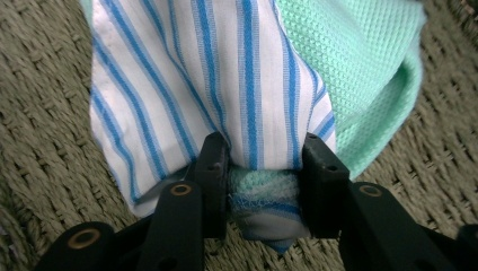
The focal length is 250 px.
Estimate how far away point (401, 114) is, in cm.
11.0
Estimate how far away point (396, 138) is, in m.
0.132
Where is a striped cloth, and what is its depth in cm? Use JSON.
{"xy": [201, 72], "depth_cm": 8.4}
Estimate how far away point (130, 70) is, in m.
0.097
